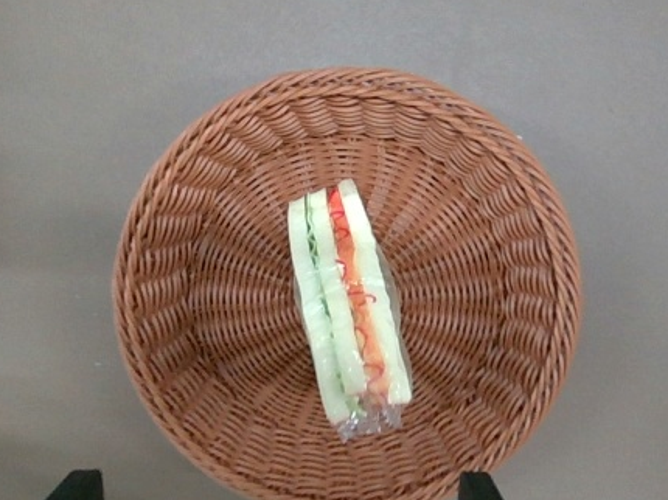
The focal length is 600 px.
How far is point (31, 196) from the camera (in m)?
0.42
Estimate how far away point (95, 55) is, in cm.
40.1
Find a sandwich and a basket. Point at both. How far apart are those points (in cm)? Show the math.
Sandwich: at (351, 309), depth ≈ 33.7 cm
Basket: at (173, 297), depth ≈ 41.5 cm
Difference across the image ≈ 12.0 cm
Depth difference = 41.5 − 33.7 = 7.8 cm
Total distance = √(difference across the image² + depth difference²) = √(12.0² + 7.8²) = 14.3 cm
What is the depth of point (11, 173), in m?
0.42
